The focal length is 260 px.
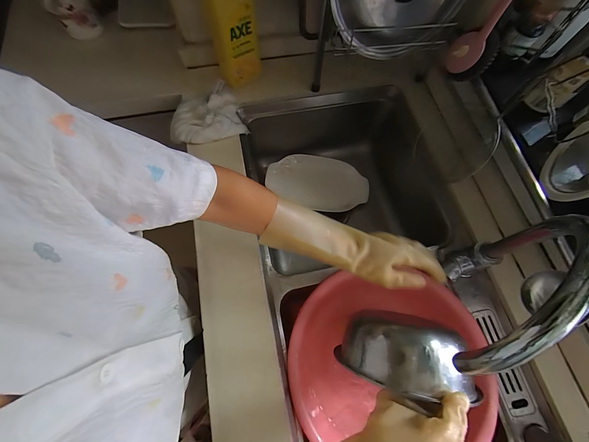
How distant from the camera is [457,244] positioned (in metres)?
0.532

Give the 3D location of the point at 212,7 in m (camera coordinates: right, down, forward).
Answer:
(-0.151, -0.393, 0.486)

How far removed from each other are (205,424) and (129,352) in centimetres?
74.3

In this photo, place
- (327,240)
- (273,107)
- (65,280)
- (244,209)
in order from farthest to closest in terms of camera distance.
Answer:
(273,107)
(327,240)
(244,209)
(65,280)

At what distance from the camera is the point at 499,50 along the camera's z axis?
0.444 metres

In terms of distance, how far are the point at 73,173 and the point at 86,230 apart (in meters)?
0.051

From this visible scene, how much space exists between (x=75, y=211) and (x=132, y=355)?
16.1 cm

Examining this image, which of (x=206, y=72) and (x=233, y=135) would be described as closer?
(x=233, y=135)

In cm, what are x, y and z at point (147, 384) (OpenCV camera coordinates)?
(-15.1, 16.8, 27.1)

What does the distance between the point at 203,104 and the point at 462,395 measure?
655 mm

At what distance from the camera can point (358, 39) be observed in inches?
18.08

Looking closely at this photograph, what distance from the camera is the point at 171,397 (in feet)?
0.974

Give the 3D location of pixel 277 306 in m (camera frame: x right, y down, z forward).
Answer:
(-0.032, 0.160, 0.494)

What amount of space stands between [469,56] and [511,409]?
0.604 m

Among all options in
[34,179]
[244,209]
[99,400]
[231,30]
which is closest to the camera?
[34,179]

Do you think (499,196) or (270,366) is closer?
(270,366)

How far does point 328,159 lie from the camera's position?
2.600 ft

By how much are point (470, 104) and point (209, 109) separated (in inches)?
20.22

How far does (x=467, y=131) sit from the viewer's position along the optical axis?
51.2cm

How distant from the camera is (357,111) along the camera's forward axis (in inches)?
27.28

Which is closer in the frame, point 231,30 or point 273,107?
point 231,30

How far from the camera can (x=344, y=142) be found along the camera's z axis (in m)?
0.775

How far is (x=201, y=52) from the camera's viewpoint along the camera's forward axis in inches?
24.76
